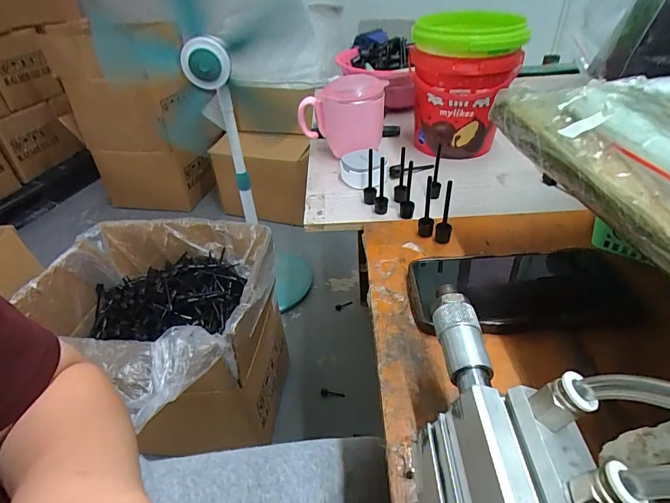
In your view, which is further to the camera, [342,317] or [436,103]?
[342,317]

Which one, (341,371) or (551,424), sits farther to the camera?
(341,371)

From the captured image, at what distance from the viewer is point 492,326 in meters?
0.291

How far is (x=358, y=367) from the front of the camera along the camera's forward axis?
108.3cm

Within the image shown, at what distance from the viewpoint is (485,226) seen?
0.399 m

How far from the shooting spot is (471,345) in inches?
7.94

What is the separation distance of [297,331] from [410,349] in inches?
38.52

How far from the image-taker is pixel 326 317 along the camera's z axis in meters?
1.260

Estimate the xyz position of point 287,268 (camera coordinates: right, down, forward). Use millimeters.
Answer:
(-170, 60, 1425)

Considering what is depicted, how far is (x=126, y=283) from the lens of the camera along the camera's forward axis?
0.996 metres

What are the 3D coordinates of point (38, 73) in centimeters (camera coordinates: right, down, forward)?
(-138.2, -83.0, 185.2)

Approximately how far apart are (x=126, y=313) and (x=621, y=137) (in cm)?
89.3

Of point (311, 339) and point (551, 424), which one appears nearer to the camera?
point (551, 424)

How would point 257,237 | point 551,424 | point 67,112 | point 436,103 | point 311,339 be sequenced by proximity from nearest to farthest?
point 551,424 < point 436,103 < point 257,237 < point 311,339 < point 67,112

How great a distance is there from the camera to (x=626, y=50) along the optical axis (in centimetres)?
36.8

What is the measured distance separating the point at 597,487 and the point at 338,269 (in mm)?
1264

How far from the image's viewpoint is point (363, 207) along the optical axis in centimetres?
44.9

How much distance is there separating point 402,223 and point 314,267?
3.281 ft

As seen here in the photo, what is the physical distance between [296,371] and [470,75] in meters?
0.919

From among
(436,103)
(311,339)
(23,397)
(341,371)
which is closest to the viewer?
(23,397)

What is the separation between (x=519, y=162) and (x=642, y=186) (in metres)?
0.323

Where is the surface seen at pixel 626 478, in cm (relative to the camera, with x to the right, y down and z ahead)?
(8.8, 6.9, 12.1)

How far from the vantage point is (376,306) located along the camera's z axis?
325 mm
